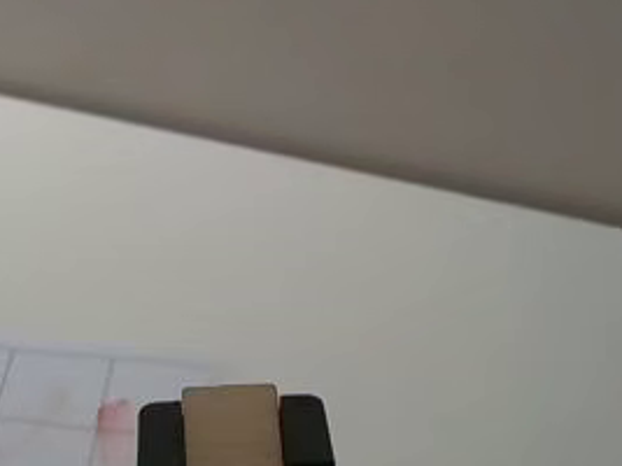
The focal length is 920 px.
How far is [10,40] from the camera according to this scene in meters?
0.443

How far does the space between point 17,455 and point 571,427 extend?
0.203m

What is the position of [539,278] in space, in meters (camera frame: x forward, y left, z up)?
(0.406, -0.096, -0.019)

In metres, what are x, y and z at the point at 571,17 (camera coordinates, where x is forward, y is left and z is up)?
(0.381, -0.105, 0.088)

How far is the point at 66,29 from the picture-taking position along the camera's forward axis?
43.2 centimetres

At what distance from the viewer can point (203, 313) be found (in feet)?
1.217

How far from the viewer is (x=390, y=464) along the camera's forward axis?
0.335m

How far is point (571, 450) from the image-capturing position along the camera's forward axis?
349mm

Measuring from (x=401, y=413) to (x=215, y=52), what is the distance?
18.6 centimetres

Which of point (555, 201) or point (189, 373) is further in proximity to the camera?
point (555, 201)

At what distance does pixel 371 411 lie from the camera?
349 millimetres

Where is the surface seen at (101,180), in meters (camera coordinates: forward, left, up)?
(0.417, 0.097, 0.024)

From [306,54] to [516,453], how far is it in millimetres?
191

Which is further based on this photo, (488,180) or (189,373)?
(488,180)

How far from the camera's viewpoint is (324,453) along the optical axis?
0.163 m

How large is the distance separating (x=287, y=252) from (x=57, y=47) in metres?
0.158

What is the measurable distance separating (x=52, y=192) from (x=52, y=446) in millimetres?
130

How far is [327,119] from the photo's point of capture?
43.7 cm

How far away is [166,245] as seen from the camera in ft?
1.292

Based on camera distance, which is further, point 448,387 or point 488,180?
point 488,180

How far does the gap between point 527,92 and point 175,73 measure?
6.37 inches
